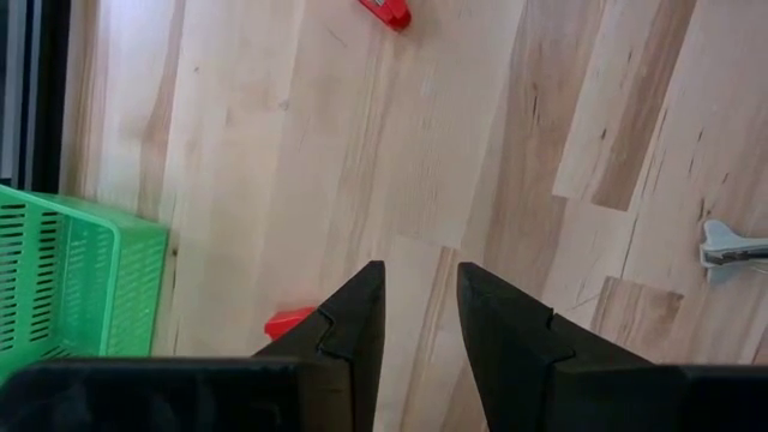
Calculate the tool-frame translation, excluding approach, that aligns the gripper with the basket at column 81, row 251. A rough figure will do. The sideways and vertical offset from the gripper's axis to the basket at column 81, row 251 is 0.26 meters left and 0.07 meters down.
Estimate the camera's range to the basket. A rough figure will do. Along the camera's viewing axis, the basket is 0.31 meters out.
